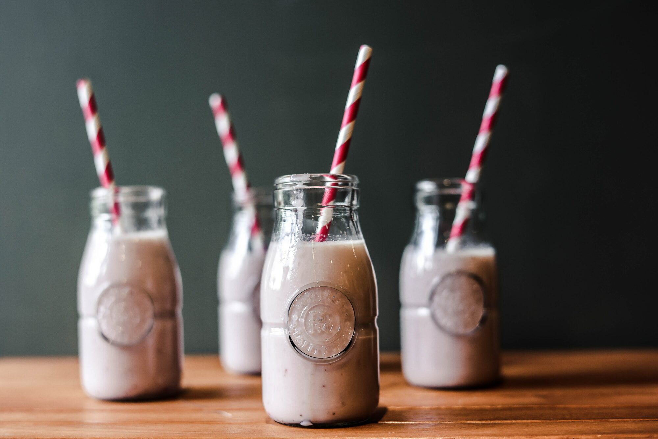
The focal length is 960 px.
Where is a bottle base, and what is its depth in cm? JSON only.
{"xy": [325, 424], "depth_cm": 44.5}
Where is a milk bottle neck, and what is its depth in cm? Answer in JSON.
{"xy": [316, 206], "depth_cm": 46.1}
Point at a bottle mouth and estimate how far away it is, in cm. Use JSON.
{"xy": [316, 191], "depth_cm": 45.9}
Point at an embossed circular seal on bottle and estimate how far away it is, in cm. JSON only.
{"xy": [321, 321], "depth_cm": 44.3}
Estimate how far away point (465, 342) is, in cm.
52.9
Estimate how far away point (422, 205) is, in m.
0.558
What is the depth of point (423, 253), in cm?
54.4
